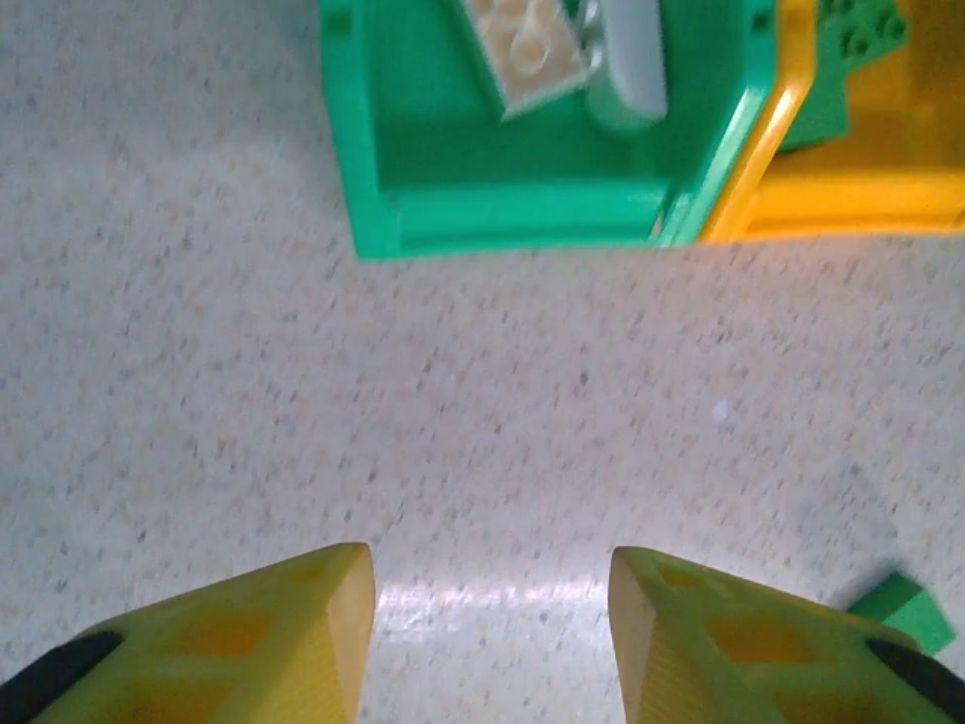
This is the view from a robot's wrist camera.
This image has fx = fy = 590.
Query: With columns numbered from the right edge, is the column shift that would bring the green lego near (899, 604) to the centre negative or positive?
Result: positive
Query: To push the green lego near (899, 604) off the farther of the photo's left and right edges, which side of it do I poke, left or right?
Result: right
